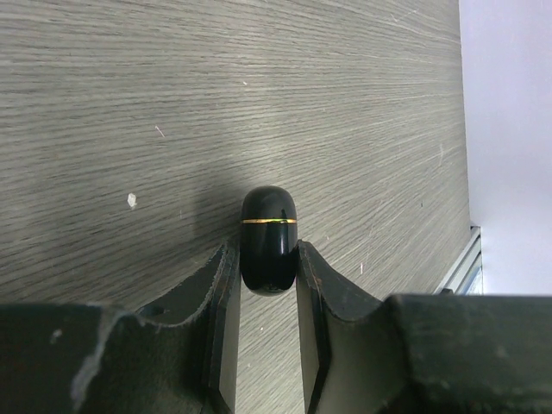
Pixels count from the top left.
Input: Is the wood-grain table near 172,103 more distant from the camera than 8 cm?
Output: yes
Input: Can you see whether the spot at pixel 215,388 or the charging case near 268,216 is farther from the camera?
Output: The charging case near 268,216 sits farther back.
Input: Need depth of the spot at pixel 47,294 from the camera. In centimetres, please. Round it.
Output: Approximately 11 cm.
Input: Find which of the spot at pixel 174,196 and the spot at pixel 459,38 lies farther from the camera.
Output: It's the spot at pixel 459,38.
